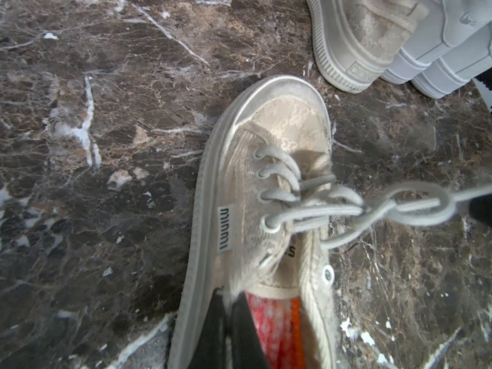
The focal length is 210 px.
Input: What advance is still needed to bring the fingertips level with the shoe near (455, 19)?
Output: 20.1 cm
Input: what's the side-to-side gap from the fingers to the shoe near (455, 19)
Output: right: 24.3 cm
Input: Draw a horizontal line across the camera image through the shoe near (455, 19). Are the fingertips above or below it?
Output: below
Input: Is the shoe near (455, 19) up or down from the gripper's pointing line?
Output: up
